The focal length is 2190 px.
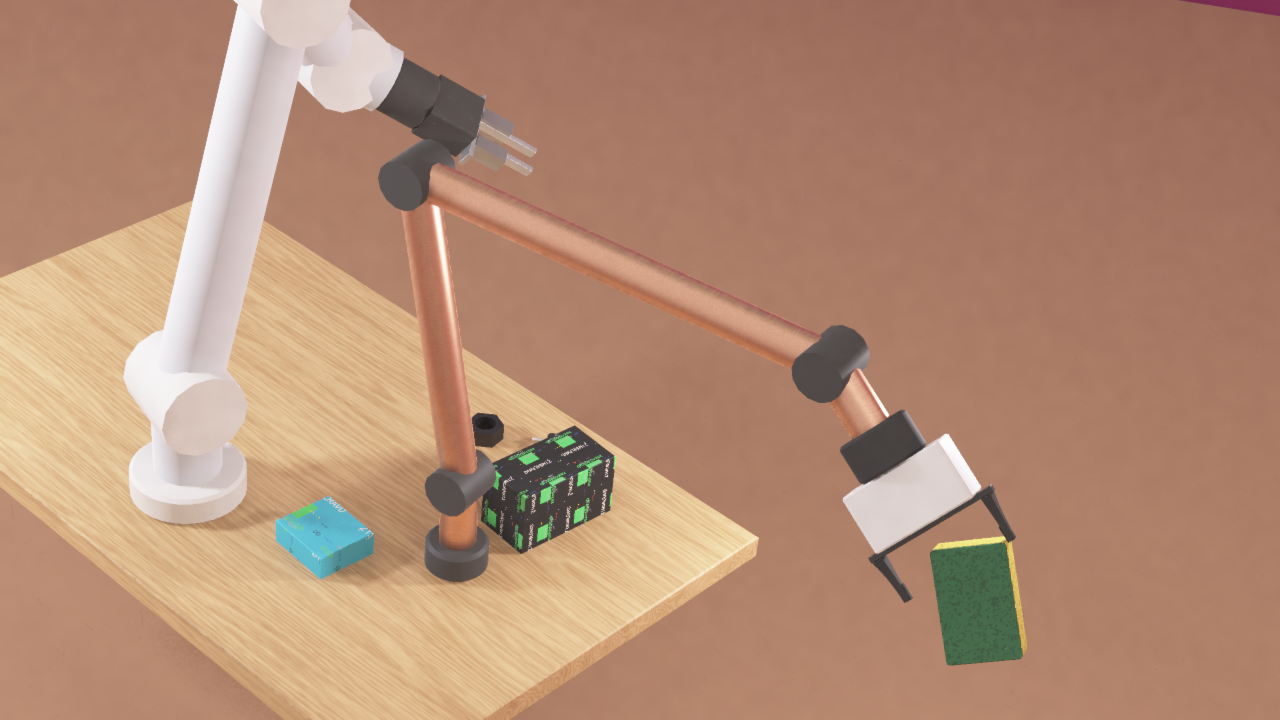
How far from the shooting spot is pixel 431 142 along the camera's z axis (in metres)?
2.146

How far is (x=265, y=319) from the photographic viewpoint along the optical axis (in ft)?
8.944

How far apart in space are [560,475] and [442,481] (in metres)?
0.161

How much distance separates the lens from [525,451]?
7.959 ft

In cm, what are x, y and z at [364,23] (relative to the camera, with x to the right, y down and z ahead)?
(-29.2, -35.7, 232.7)

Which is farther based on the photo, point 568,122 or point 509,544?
point 568,122

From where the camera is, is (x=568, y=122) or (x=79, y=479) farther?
(x=568, y=122)

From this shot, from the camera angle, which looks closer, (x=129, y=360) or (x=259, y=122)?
(x=259, y=122)

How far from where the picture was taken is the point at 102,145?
426.5 centimetres

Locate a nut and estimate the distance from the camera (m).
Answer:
(487, 429), 2.579 m

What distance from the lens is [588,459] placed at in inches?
95.45

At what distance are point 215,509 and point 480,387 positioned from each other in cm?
39.5

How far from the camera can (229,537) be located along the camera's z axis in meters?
2.383

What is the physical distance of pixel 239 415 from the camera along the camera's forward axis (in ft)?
7.725

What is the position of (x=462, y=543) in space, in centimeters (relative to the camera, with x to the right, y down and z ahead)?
(-18.9, 19.6, 234.1)

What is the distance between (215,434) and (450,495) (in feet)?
0.888

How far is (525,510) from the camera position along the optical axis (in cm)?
236.8

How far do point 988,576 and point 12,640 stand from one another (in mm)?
1673
